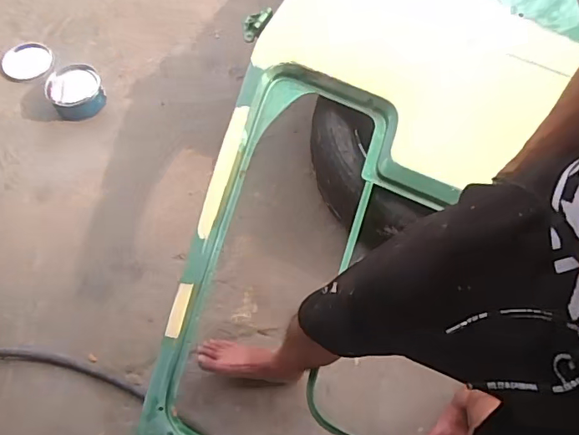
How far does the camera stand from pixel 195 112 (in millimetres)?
1476

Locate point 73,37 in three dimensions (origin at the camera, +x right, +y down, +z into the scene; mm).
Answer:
(-674, -561, 1551)

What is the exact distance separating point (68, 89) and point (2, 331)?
2.185 feet

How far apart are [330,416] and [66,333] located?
660 millimetres

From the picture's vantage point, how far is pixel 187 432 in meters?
0.925

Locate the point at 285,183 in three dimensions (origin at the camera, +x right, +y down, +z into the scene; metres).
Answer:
(-0.012, -0.095, 1.396)

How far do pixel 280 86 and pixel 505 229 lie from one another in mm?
855

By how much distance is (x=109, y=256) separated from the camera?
4.163 feet

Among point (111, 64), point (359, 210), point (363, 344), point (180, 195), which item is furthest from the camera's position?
point (111, 64)

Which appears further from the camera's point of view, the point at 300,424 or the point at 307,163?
the point at 307,163

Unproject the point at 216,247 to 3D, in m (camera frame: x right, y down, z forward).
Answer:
(-0.154, 0.063, 1.054)

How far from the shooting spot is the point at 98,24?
1601mm

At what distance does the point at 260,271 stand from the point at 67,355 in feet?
1.636

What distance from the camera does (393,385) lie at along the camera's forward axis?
116.5cm

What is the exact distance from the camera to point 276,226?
1344 millimetres

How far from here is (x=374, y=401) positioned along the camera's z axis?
3.775 ft

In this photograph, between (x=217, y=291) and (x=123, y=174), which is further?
(x=123, y=174)

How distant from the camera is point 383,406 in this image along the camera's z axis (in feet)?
3.760

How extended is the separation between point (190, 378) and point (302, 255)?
0.410m

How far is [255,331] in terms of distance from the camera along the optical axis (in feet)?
3.923

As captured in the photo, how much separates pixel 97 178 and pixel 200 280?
0.555m

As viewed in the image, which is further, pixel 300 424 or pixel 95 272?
pixel 95 272

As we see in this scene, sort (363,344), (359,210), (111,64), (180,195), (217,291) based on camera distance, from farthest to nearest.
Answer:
(111,64), (180,195), (217,291), (359,210), (363,344)
